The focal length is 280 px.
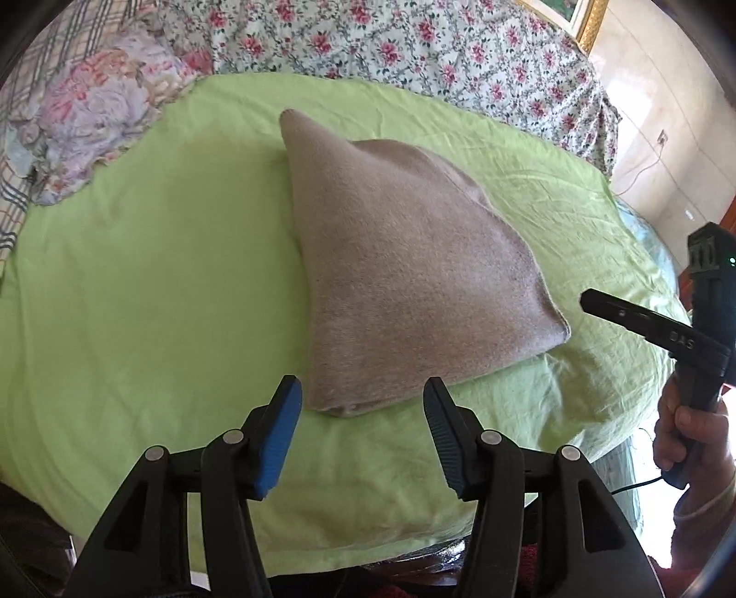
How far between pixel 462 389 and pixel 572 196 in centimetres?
62.8

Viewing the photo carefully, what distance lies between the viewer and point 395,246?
0.184 meters

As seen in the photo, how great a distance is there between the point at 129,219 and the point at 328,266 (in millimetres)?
250

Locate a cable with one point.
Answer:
[637, 176]

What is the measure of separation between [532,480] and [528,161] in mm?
686

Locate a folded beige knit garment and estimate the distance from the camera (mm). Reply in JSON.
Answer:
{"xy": [414, 257], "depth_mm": 186}

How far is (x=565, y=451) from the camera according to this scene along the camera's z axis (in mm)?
61

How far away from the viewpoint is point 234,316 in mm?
189

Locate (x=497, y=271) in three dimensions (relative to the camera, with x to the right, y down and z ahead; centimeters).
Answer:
(11.4, -3.2, 22.4)

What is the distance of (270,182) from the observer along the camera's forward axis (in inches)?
11.41

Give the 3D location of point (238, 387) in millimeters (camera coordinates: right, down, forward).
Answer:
(-79, 50, 162)

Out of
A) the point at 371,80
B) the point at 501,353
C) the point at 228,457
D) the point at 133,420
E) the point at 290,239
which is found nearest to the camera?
the point at 228,457

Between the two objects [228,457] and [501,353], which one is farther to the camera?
[501,353]

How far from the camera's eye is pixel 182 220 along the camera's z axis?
232mm

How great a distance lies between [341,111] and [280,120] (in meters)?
0.206

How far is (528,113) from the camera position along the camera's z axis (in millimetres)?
569

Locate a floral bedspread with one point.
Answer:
(414, 41)

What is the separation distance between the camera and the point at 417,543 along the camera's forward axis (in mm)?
159

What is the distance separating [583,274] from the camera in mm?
328

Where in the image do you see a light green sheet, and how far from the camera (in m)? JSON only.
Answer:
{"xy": [137, 275], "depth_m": 0.186}

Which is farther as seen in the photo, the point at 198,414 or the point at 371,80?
the point at 371,80
